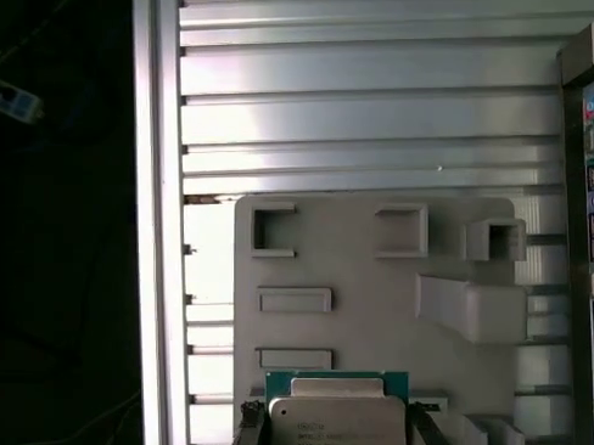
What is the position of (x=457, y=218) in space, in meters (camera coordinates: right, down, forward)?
(0.125, -0.003, 0.377)

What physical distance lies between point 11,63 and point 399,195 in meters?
1.22

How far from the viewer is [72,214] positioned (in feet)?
3.96

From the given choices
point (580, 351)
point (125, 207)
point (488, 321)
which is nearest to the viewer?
point (488, 321)

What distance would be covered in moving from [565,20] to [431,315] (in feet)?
0.85

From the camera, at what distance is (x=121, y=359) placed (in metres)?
1.20

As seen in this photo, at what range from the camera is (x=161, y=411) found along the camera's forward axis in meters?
0.37

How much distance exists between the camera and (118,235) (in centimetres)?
120.8

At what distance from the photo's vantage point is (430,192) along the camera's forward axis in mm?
383

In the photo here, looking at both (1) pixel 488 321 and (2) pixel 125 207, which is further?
(2) pixel 125 207

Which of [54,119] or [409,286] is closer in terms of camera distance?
[409,286]

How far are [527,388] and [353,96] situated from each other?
10.58 inches

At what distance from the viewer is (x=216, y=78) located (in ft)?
1.29

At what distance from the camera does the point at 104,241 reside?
1.21 metres

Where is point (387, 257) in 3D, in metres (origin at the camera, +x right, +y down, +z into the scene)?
(0.067, 0.026, 0.354)

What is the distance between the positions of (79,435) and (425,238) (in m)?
1.20

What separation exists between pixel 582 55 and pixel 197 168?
29.3 centimetres

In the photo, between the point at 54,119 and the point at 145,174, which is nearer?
the point at 145,174

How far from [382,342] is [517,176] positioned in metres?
0.17

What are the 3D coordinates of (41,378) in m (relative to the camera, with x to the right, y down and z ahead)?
(-0.649, 0.397, 1.192)

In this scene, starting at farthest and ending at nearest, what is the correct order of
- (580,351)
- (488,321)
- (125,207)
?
(125,207) > (580,351) > (488,321)

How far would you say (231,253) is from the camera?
0.38 meters

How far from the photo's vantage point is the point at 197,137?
38.9cm
